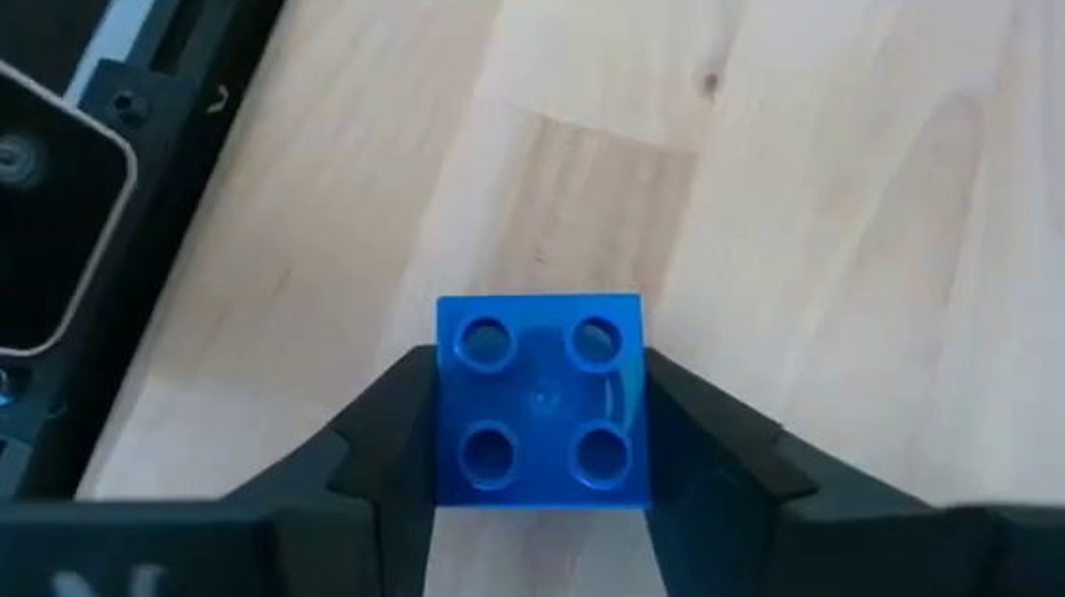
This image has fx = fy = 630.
The true width of the blue block at column 539, row 353 is 31mm.
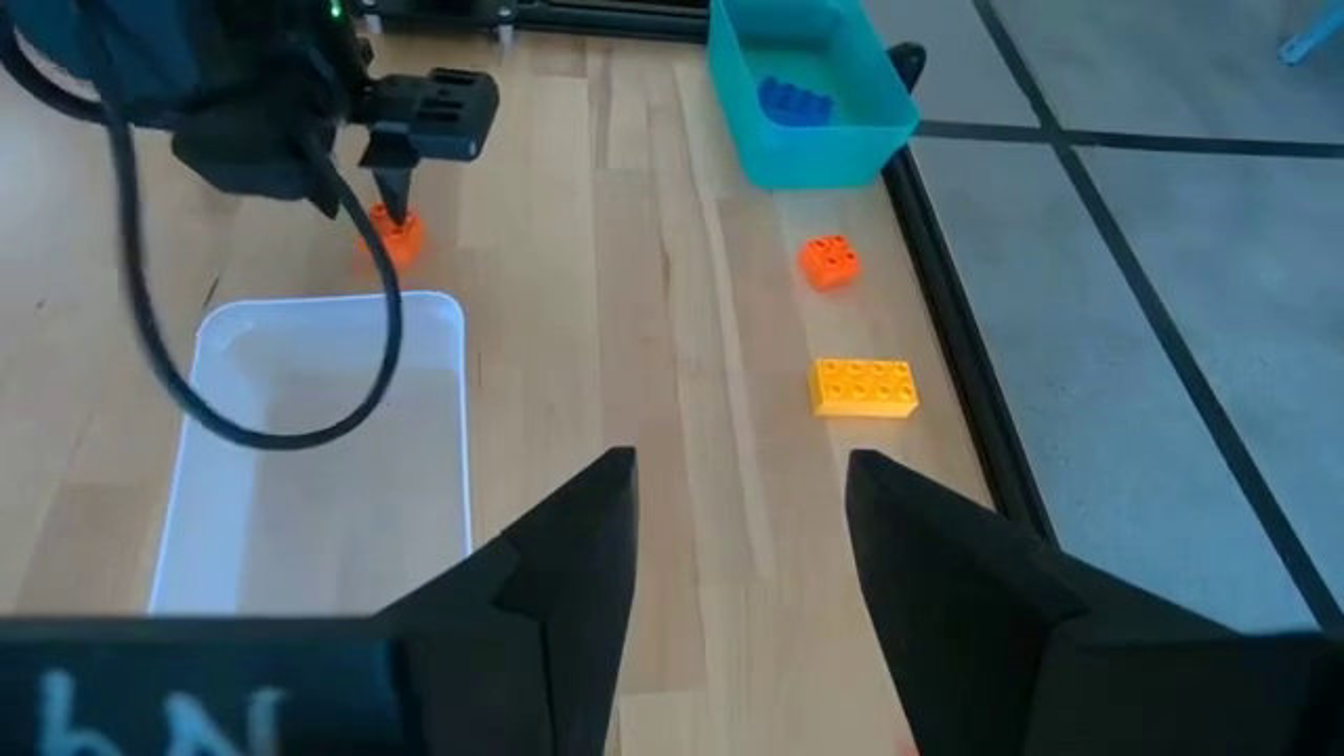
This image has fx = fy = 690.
The true width of the orange block at column 828, row 261 is 38mm.
